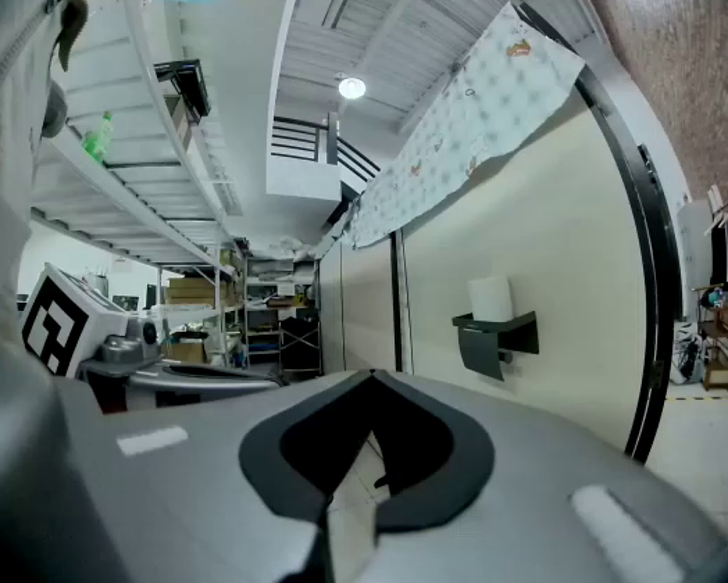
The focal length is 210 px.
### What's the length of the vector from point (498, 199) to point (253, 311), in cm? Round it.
About 369cm.

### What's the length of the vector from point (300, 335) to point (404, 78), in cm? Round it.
About 508cm.

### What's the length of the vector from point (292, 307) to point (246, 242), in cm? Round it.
About 130cm.

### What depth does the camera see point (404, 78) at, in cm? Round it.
About 294cm.

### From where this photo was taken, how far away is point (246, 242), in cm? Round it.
About 272cm.

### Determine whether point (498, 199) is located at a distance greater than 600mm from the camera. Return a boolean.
False

